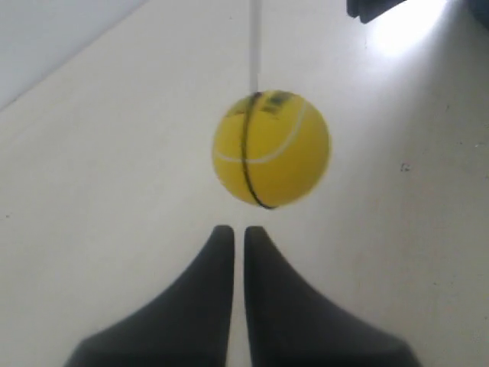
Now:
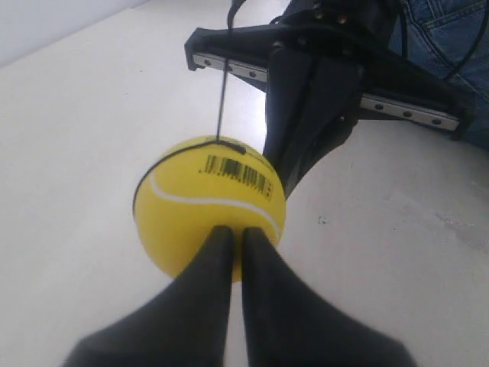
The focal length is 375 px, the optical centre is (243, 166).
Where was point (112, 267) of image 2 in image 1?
[206, 203]
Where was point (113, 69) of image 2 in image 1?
[207, 15]
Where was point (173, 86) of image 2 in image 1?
[262, 29]
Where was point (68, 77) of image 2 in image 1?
[168, 28]
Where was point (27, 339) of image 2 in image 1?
[144, 255]
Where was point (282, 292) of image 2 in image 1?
on the gripper
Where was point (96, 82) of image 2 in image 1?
[192, 31]
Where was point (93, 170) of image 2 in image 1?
[190, 117]
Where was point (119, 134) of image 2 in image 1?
[212, 83]
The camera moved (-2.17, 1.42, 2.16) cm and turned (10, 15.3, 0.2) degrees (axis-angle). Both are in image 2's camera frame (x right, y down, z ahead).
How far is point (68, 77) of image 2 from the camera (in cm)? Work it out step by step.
In image 1: (168, 28)
Lens distortion: small
Corrected for the turn = (168, 28) rotated by (-10, -15.3, -0.2) degrees = (61, 90)
Parallax in y = 90 − 77 = 13 px
Pixels from centre = 90 − 166 = -76 px
Depth = (focal length × move down − pixels from centre × move ahead) ÷ parallax = (375 × 1.42 − (-76) × 2.16) ÷ 13 = (532.5 − (-164.16)) ÷ 13 = 696.66 ÷ 13 = 53.6 cm
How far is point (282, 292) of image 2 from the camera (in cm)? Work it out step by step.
In image 1: it moves with the camera, so can't triangulate
Estimated depth ≈ 7.7 cm
